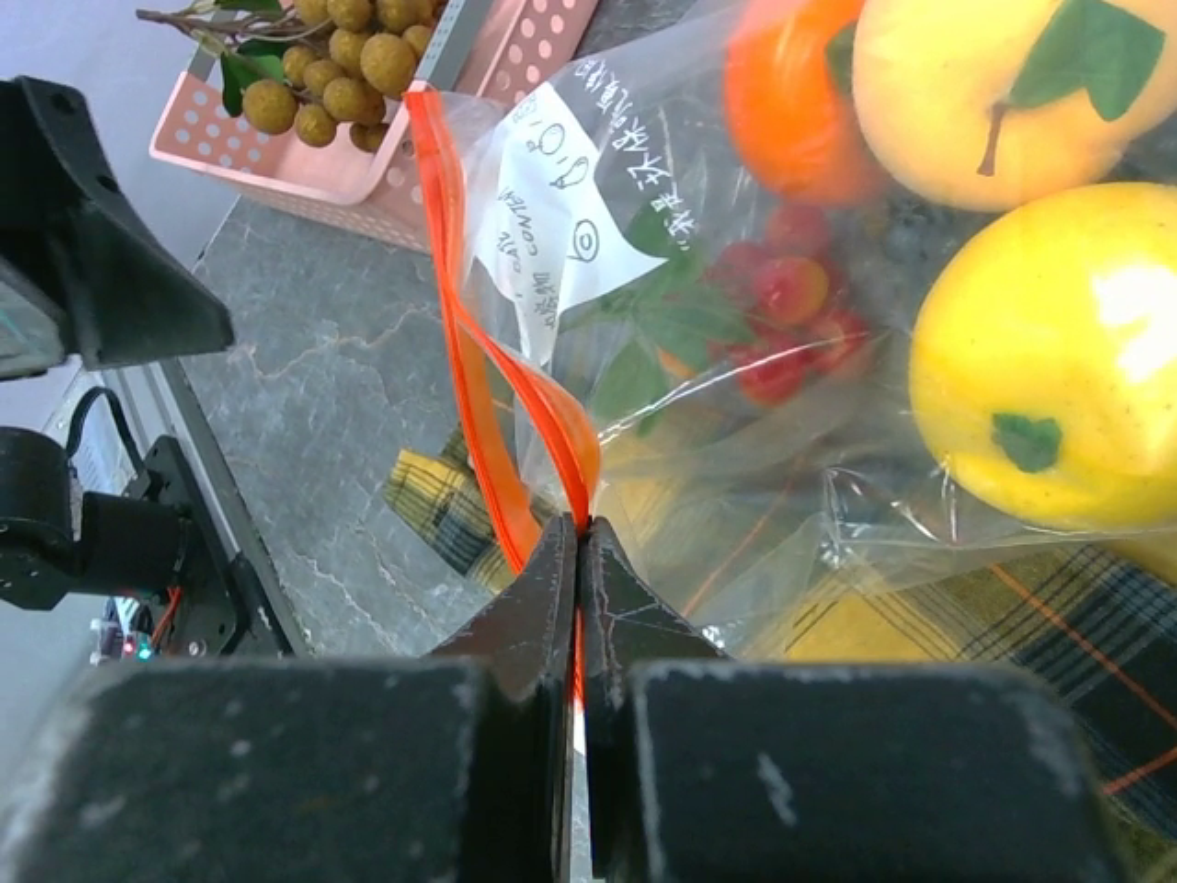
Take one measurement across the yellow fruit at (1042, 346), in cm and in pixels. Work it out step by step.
Real span ≈ 6.9 cm
Endpoints: (1042, 197), (1042, 525)
Span in the image = 525 - 197 = 328 px
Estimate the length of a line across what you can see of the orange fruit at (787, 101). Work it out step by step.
Real span ≈ 3.0 cm
Endpoints: (725, 101), (850, 101)
Span in the image = 850 - 725 = 125 px
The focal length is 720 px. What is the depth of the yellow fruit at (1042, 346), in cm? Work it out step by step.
Depth = focal length * real span / span in the image = 720 * 6.9 / 328 = 15.1 cm
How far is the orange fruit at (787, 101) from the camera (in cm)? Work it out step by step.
Depth = focal length * real span / span in the image = 720 * 3.0 / 125 = 17.3 cm
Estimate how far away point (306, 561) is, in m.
0.408
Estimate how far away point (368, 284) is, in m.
0.445
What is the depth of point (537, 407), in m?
0.137
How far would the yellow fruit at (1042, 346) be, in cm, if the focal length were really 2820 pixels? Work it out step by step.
Depth = focal length * real span / span in the image = 2820 * 6.9 / 328 = 59.3 cm
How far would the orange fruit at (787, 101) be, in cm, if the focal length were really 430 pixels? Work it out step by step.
Depth = focal length * real span / span in the image = 430 * 3.0 / 125 = 10.3 cm
